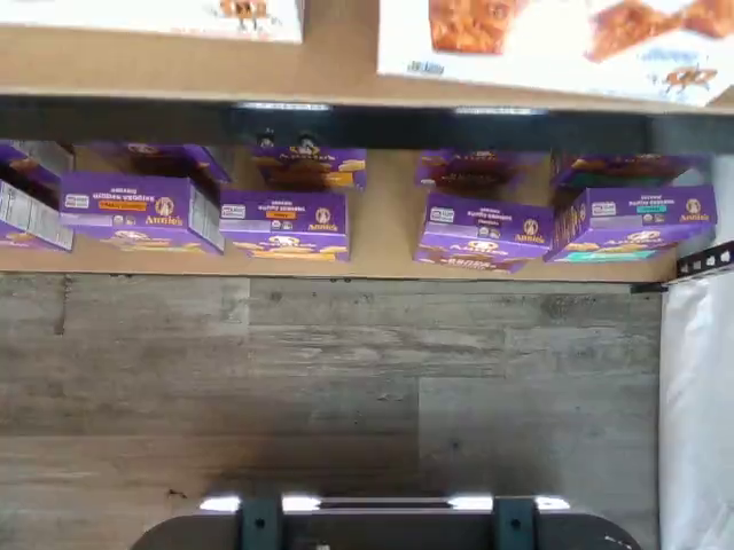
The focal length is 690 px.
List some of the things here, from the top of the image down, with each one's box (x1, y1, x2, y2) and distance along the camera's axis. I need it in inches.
white snack box: [377, 0, 734, 105], 9.8 in
purple snack box: [0, 140, 73, 194], 32.9 in
purple snack box: [86, 142, 234, 187], 32.4 in
purple snack box: [252, 147, 367, 190], 33.0 in
purple snack box: [416, 149, 546, 188], 33.6 in
purple snack box: [552, 154, 709, 189], 33.5 in
purple snack box: [61, 172, 224, 253], 29.0 in
purple snack box: [0, 180, 73, 252], 31.7 in
purple snack box: [545, 186, 717, 262], 29.5 in
purple snack box: [220, 190, 349, 261], 29.1 in
purple snack box: [416, 192, 553, 273], 29.2 in

